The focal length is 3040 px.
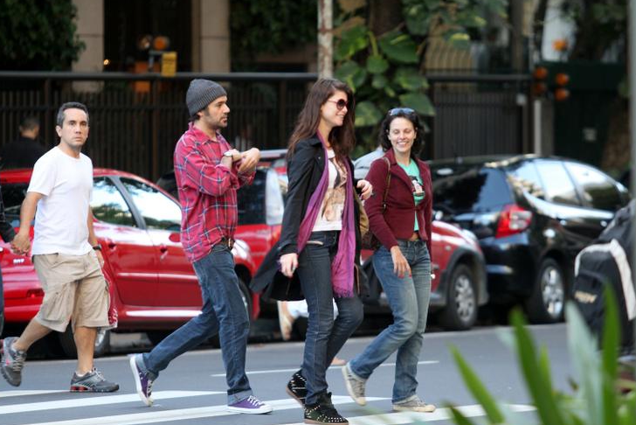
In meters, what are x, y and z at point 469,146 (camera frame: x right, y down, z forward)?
(2.31, -1.00, 46.35)

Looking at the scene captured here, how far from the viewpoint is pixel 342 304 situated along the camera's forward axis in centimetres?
1663

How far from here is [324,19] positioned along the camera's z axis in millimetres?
34501

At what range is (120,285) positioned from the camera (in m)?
24.9

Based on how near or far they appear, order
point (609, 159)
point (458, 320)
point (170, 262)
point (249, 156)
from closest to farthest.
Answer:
point (249, 156)
point (170, 262)
point (458, 320)
point (609, 159)

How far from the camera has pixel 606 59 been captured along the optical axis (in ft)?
211

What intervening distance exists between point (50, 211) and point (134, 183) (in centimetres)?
694

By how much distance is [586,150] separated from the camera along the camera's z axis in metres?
60.4

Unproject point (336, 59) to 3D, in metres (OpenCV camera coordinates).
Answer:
(0.24, -1.97, 39.13)

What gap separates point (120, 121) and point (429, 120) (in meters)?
8.06

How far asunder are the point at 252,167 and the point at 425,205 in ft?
5.44

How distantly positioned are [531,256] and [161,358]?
14675 mm

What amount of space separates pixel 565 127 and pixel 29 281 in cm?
3661

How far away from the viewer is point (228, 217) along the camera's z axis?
17.0 m

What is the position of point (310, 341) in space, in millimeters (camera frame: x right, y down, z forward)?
(-40, 696, 16437)

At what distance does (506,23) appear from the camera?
5429 cm

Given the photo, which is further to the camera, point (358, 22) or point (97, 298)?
point (358, 22)

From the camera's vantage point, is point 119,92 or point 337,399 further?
point 119,92

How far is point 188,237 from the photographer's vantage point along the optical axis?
1686cm

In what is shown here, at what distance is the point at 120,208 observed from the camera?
83.0 feet

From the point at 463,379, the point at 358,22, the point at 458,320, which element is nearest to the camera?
the point at 463,379

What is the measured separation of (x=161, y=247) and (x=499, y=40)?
117 feet

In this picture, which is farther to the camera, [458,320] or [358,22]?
[358,22]
